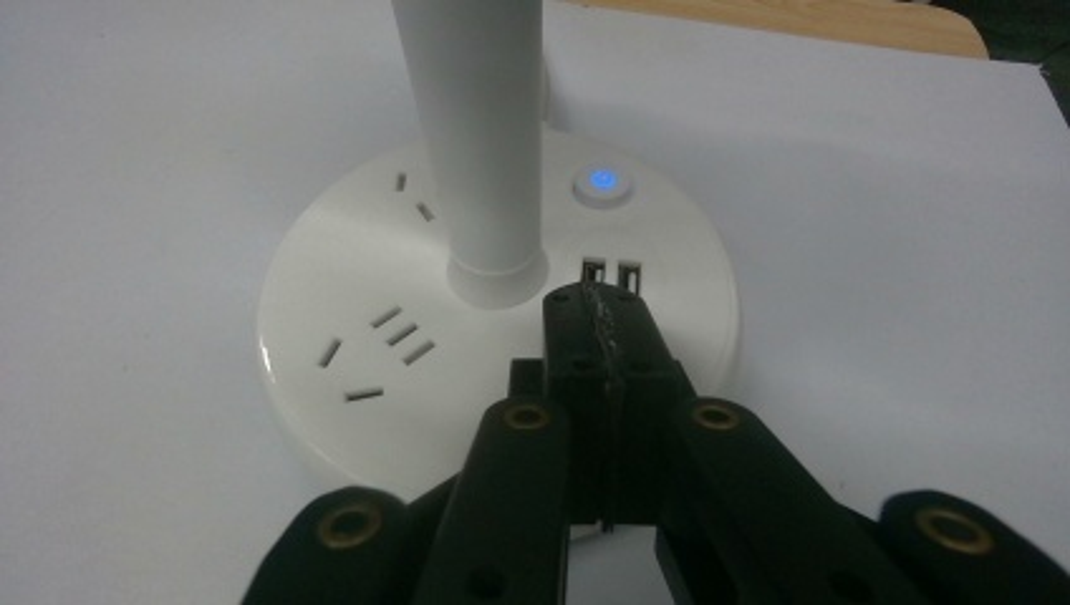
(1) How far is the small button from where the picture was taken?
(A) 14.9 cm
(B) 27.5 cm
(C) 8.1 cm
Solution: A
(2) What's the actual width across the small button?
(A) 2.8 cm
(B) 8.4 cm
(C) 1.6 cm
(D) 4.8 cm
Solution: C
